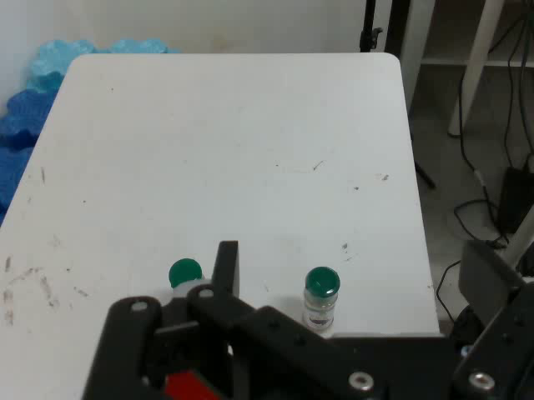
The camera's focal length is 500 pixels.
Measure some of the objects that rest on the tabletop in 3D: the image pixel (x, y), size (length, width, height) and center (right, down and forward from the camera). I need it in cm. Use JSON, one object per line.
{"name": "small bottle with green cap", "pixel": [322, 283], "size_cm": [3.8, 3.5, 10.3], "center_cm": [6.1, 11.8, 57.3]}

